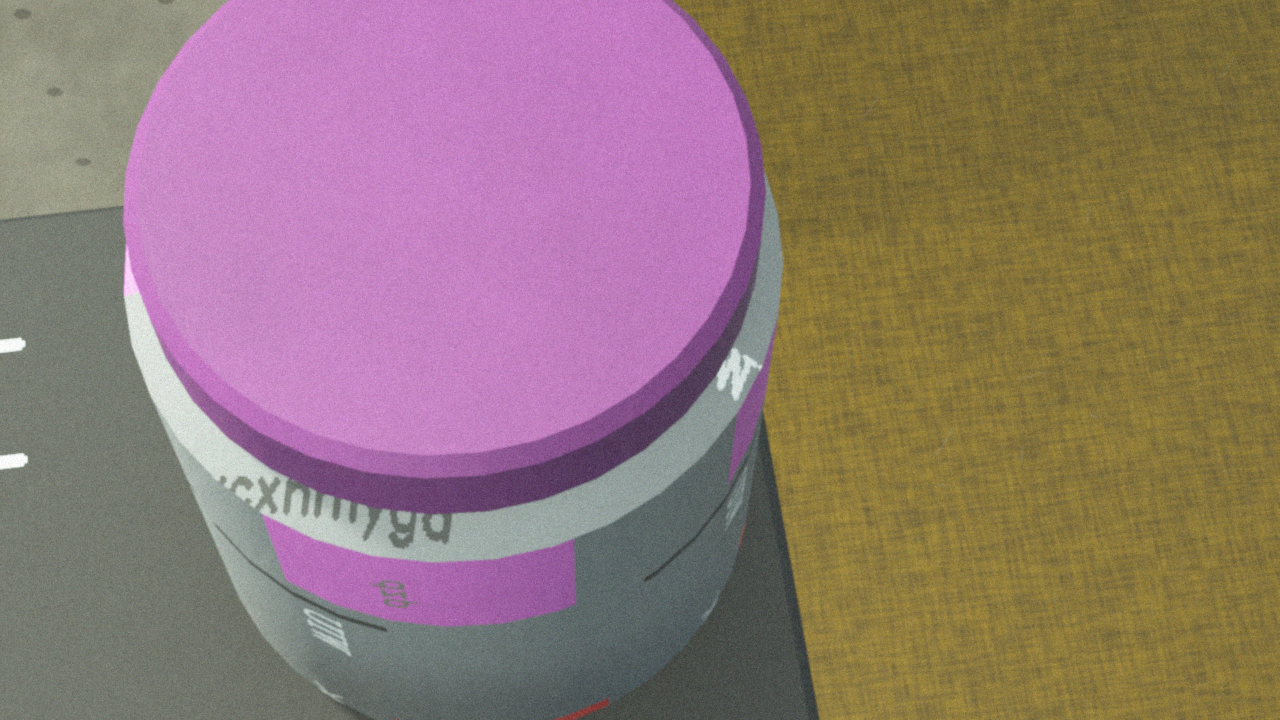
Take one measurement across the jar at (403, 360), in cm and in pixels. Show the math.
True size ≈ 7.9 cm
Endpoints: (138, 360), (770, 360)
Apparent size = 770 - 138 = 632 px
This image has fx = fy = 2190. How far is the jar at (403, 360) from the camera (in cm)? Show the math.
Depth = focal length * true size / apparent size = 2190 * 7.9 / 632 = 27.4 cm
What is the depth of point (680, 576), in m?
0.305
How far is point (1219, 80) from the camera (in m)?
1.177
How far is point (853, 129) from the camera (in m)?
1.160
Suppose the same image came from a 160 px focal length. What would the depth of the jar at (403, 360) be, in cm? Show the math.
Depth = focal length * true size / apparent size = 160 * 7.9 / 632 = 2.0 cm
